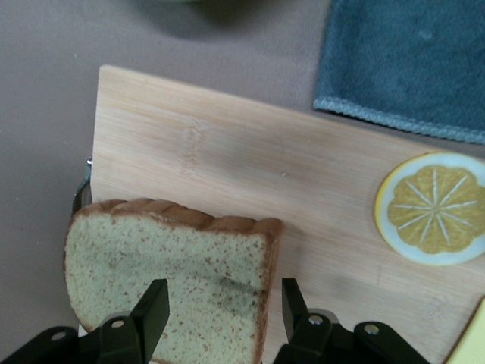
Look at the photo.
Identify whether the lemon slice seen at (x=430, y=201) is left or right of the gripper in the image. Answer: Right
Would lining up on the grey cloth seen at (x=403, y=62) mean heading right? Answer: Yes
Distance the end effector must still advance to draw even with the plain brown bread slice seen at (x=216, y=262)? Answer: 0.6 cm
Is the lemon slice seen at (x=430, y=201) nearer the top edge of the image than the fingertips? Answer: Yes
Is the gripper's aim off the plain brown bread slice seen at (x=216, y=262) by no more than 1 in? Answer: Yes
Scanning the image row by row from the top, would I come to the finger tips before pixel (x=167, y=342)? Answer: Yes
